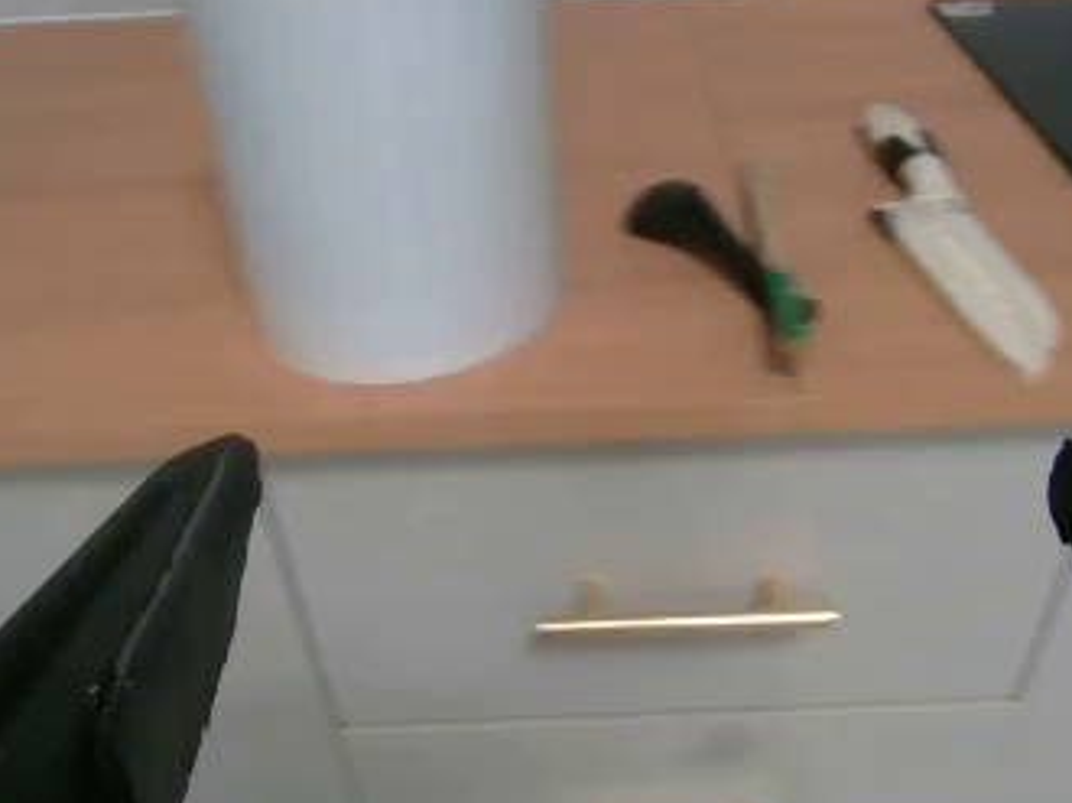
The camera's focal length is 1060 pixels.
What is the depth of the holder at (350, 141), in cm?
37.2
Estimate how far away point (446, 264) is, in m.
0.377
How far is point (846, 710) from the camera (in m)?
0.530
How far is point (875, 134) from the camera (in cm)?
52.8
